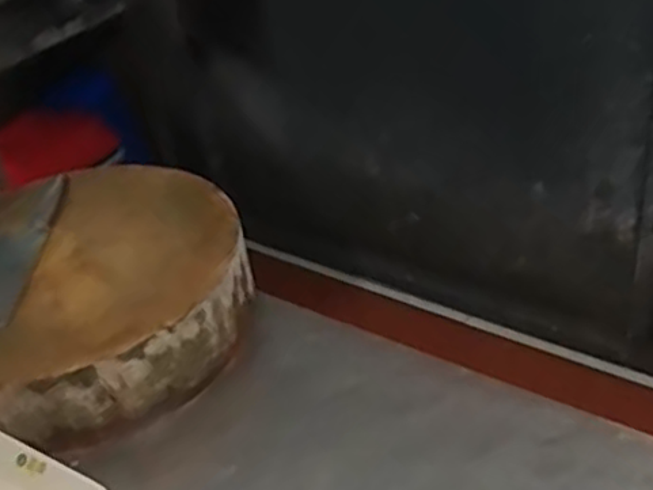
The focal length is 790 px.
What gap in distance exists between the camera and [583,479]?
2.414 ft

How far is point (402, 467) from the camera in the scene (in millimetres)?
778

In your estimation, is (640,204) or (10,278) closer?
(10,278)

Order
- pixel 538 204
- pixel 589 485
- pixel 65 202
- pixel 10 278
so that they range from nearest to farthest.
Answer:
pixel 589 485, pixel 10 278, pixel 65 202, pixel 538 204

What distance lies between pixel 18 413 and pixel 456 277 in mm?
1538

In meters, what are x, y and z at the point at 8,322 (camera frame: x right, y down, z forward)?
(-0.349, 0.085, 0.884)

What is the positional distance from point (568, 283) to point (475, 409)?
125.6 cm

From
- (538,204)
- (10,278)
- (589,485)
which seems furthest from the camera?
(538,204)

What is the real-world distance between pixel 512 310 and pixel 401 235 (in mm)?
373

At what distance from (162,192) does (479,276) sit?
1279 mm

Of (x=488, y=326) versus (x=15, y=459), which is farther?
(x=488, y=326)

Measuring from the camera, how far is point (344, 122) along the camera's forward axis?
6.918 feet

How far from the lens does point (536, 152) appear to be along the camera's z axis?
6.022 ft

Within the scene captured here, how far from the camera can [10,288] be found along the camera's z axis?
3.056 feet

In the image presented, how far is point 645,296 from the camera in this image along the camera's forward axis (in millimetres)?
1842

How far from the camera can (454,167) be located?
2.038 meters

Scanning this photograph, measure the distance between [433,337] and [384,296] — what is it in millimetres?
190

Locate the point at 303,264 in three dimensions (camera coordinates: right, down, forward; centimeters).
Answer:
(-6.5, 5.3, 223.9)

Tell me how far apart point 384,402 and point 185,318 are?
0.231 metres

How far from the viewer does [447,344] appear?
2235mm

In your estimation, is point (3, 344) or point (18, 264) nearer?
point (3, 344)

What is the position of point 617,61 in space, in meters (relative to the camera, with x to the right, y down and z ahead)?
(0.588, -0.371, 1.558)

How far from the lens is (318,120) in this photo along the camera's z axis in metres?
2.151
